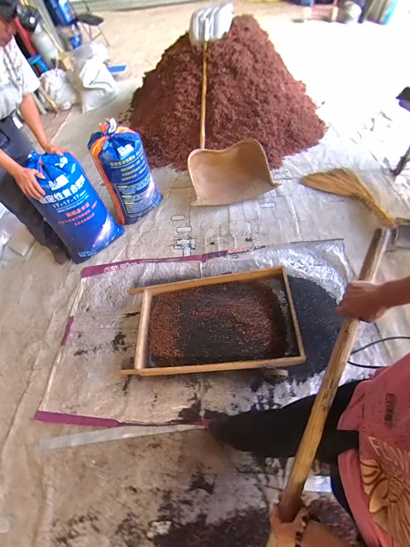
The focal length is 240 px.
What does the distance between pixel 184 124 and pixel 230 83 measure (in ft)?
1.565

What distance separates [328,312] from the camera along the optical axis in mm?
1326

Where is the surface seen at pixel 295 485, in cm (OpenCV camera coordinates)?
(19.2, 45.1, 50.4)

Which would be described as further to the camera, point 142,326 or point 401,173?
point 401,173

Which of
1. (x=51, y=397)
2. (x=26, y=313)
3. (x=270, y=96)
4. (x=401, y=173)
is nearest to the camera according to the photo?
(x=51, y=397)

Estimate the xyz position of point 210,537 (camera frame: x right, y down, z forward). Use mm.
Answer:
(21, 1018, 916)

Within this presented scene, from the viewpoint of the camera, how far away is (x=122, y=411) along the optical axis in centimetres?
118.6

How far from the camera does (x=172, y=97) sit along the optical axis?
199.2 cm

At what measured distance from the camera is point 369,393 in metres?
0.322

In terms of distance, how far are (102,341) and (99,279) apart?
1.447ft

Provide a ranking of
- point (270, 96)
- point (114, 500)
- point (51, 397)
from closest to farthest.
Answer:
point (114, 500) → point (51, 397) → point (270, 96)

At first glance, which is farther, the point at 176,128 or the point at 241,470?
the point at 176,128

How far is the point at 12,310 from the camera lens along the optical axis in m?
1.515

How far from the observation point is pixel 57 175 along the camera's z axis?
48.42 inches

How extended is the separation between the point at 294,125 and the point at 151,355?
2.183 metres

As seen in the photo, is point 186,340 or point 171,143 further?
point 171,143

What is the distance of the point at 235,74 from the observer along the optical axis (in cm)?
183.7

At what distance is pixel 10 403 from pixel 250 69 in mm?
2744

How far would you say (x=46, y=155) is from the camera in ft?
4.054

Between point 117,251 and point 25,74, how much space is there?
1.015m

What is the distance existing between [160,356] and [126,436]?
385mm

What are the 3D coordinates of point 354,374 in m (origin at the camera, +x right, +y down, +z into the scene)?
(0.734, 0.497, 1.164)

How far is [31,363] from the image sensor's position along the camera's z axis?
134.7 centimetres
